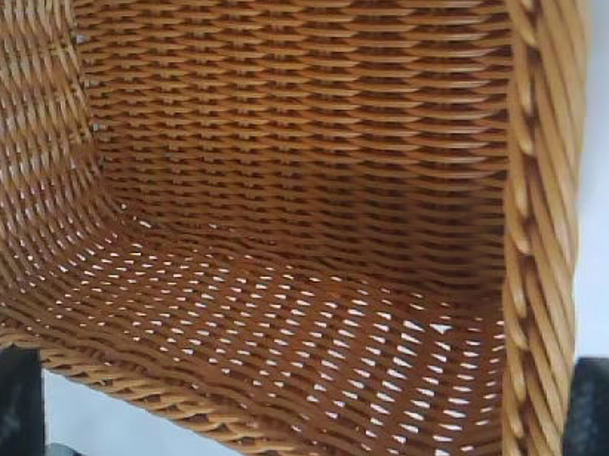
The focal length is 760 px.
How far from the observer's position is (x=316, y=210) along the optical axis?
0.299m

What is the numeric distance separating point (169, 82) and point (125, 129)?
1.57 inches

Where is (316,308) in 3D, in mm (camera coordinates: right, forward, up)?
(5, 291, -32)

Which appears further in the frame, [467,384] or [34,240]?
[34,240]

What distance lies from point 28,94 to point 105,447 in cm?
25.3

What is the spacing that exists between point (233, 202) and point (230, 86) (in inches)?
1.99

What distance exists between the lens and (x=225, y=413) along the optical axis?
0.256 m

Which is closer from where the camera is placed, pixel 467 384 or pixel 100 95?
pixel 467 384

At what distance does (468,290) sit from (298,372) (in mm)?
68

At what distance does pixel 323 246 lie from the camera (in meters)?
0.303

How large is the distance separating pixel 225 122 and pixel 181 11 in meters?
0.048

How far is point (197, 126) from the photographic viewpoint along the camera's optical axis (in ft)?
1.052

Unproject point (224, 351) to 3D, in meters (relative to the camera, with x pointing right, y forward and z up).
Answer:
(-0.030, 0.285, -0.047)

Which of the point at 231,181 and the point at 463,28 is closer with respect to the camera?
the point at 463,28

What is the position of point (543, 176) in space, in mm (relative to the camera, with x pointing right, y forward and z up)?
(49, 154, 10)

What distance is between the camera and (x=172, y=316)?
12.27 inches

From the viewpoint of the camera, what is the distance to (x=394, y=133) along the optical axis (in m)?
0.264

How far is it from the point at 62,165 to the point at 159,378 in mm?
130

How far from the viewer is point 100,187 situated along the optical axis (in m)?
0.368

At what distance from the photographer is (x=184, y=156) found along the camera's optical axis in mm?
331

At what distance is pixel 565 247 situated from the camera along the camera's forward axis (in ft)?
0.520
